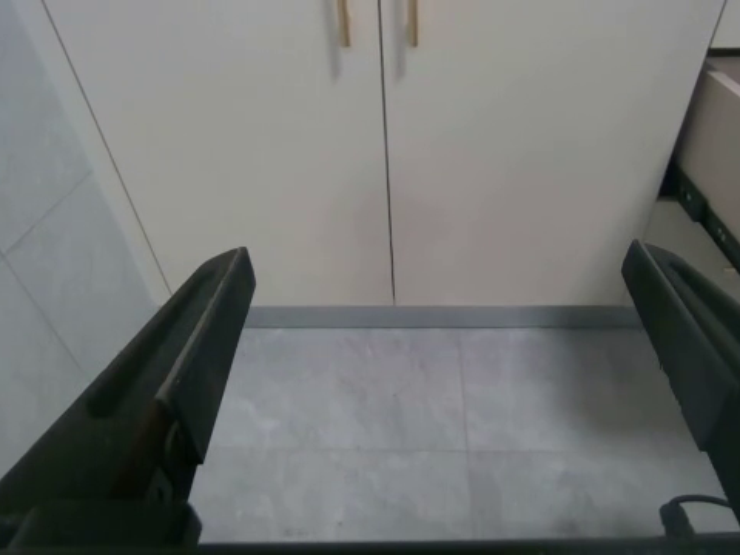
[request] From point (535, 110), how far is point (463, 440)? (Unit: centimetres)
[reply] Roughly 52.7 cm
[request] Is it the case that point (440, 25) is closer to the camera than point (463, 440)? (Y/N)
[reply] Y
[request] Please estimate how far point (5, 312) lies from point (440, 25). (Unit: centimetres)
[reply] Roughly 61.5 cm
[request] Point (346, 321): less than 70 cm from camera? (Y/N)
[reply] N
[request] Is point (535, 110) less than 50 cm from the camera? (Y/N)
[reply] N
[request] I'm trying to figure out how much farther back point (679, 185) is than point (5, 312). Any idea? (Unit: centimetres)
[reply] Roughly 9.1 cm
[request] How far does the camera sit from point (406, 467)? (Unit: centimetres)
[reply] Roughly 78.7 cm
